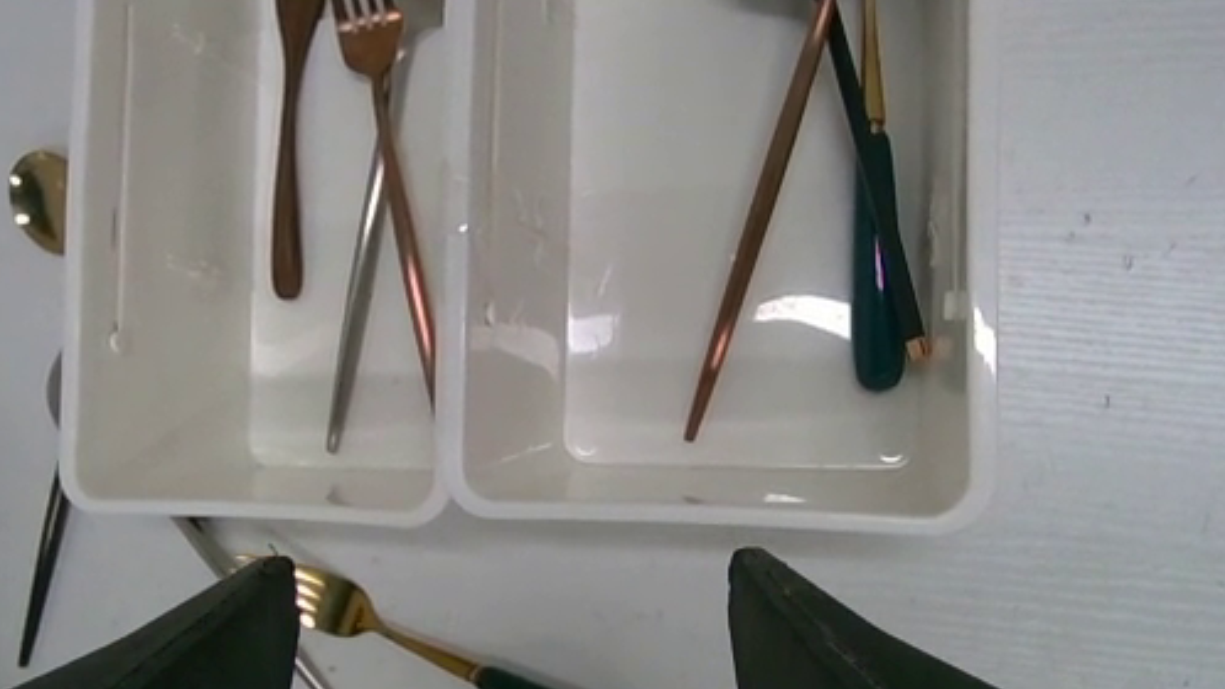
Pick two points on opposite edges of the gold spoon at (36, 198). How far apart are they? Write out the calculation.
Actual size ≈ 4.0 cm
Opposite edges: (35, 241), (38, 150)
Apparent size = sqrt((38 - 35)^2 + (241 - 150)^2) = 91 px
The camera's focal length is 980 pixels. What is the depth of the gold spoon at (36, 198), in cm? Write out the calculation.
Depth = focal length * actual size / apparent size = 980 * 4.0 / 91 = 43.1 cm
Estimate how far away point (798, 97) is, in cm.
31.0
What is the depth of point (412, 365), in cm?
37.7
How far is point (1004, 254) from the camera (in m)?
0.315
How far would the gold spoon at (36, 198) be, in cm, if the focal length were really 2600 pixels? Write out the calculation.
Depth = focal length * actual size / apparent size = 2600 * 4.0 / 91 = 114.3 cm
